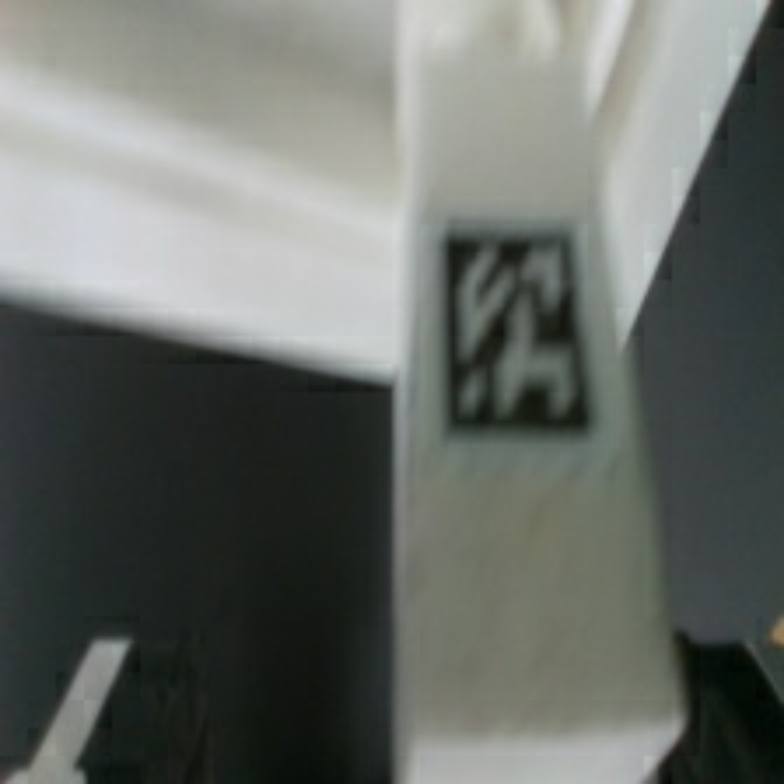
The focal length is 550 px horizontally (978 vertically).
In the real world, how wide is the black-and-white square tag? approximately 0.8 inches
